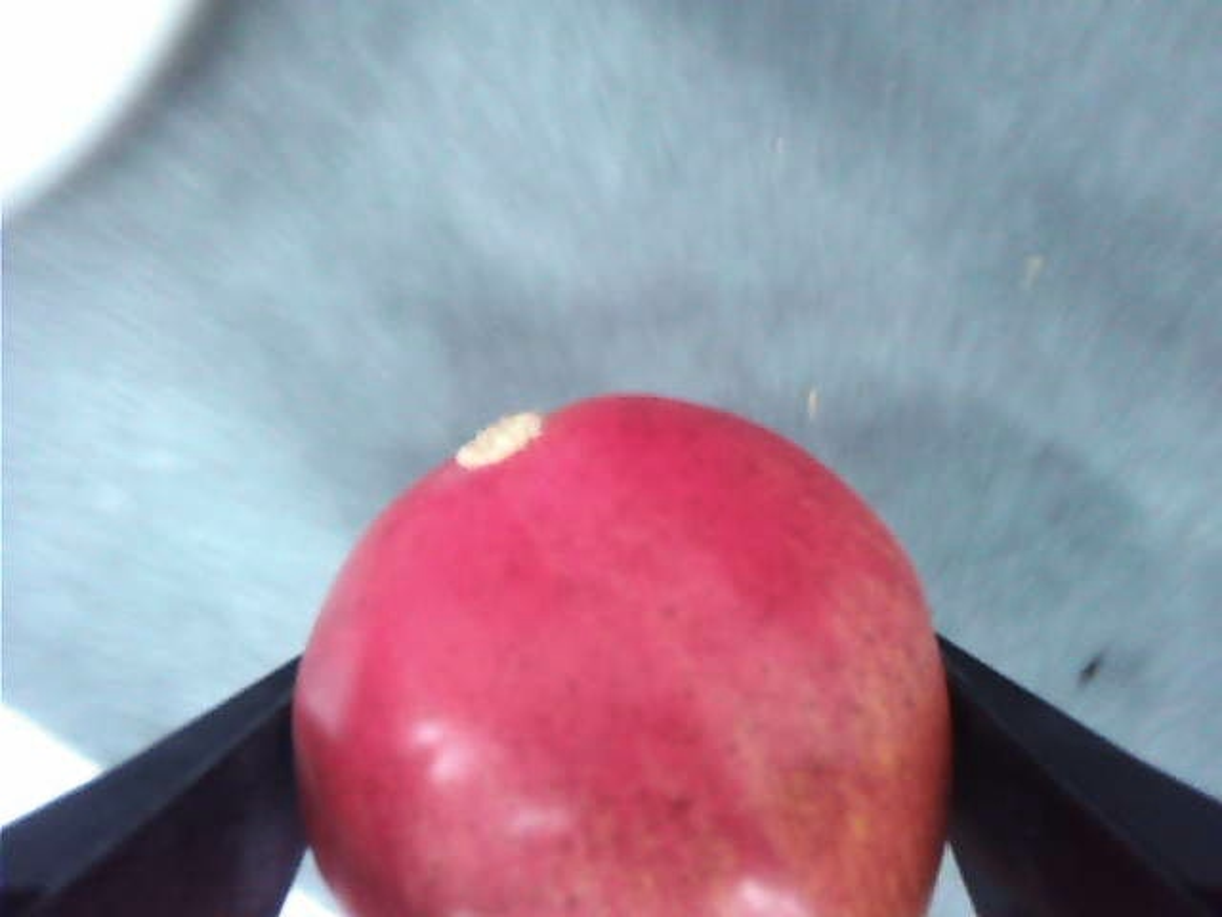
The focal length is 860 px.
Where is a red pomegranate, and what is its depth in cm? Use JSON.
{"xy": [631, 669], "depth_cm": 7.4}
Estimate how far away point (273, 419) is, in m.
0.156
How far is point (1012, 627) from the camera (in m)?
0.151
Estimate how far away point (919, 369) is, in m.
0.144
